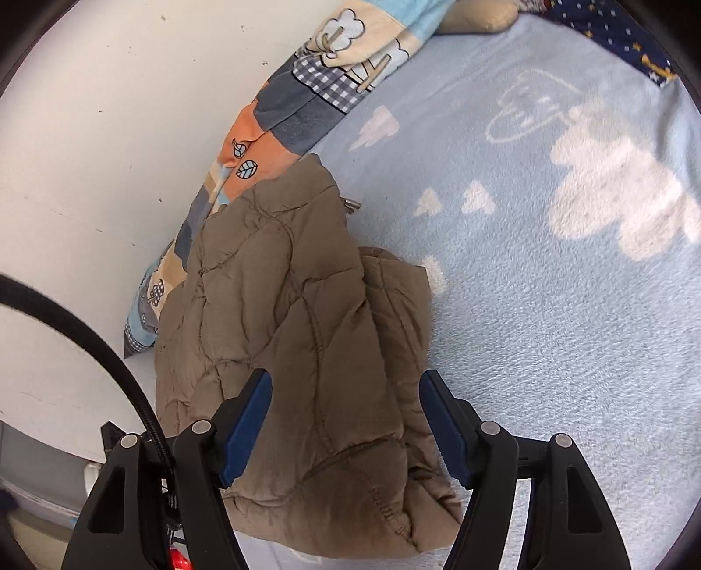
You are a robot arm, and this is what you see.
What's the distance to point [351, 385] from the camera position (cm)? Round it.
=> Approximately 12 cm.
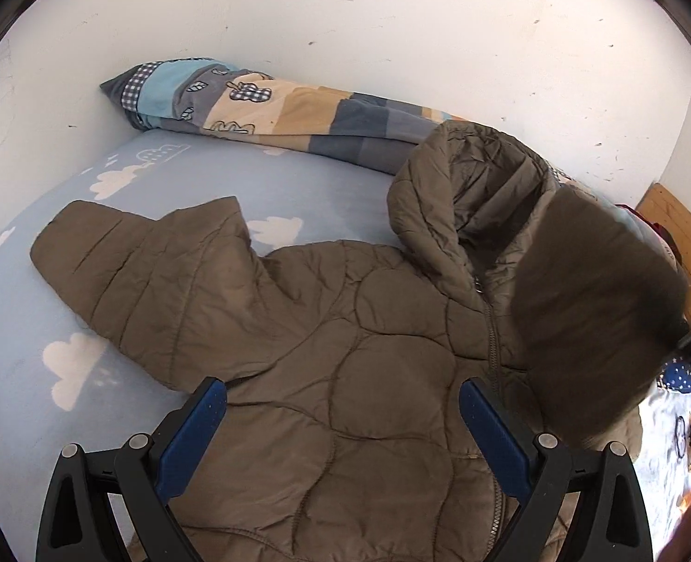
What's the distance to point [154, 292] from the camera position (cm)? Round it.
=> Approximately 20 cm.
